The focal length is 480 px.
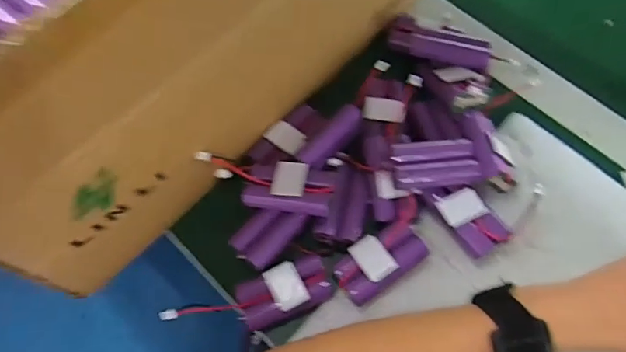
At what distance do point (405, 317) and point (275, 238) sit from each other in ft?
0.363

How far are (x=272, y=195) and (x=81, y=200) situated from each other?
0.131 m

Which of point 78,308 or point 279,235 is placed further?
point 78,308

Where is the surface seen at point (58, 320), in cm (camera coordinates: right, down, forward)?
(-64.5, 36.6, 122.3)

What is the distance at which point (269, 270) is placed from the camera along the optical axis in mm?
350

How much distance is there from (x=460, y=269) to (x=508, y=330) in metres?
0.086

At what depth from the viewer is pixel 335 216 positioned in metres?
0.364

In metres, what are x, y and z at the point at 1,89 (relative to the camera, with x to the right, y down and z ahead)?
(-0.096, -0.026, 0.148)

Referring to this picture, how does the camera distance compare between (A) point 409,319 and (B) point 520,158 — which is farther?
(B) point 520,158

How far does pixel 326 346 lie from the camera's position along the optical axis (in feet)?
1.061

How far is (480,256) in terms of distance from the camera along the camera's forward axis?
35.1 cm

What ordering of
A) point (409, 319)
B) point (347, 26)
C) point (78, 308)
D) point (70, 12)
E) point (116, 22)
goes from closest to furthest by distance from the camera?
point (70, 12) → point (116, 22) → point (409, 319) → point (347, 26) → point (78, 308)

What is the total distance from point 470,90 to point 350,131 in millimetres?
97

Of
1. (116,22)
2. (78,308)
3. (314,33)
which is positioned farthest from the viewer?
(78,308)

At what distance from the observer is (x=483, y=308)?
290 millimetres

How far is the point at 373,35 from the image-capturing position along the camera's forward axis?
439 mm

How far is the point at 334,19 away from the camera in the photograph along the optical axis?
0.375m

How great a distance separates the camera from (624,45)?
23.04 inches

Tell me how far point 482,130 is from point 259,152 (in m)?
0.176

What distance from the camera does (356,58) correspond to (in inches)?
16.97

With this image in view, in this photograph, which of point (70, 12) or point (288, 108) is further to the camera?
point (288, 108)

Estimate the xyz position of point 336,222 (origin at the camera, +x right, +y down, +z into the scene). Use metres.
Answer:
(0.018, 0.035, 0.363)

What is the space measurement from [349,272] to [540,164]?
0.177m
